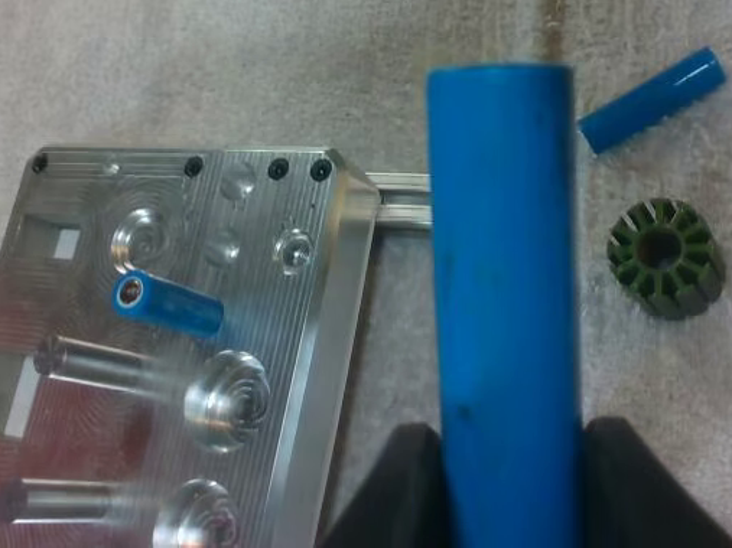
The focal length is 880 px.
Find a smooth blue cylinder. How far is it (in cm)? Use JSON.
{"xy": [501, 121], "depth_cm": 8.6}
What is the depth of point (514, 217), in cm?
8.7
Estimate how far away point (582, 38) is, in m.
0.422
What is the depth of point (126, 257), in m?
0.406
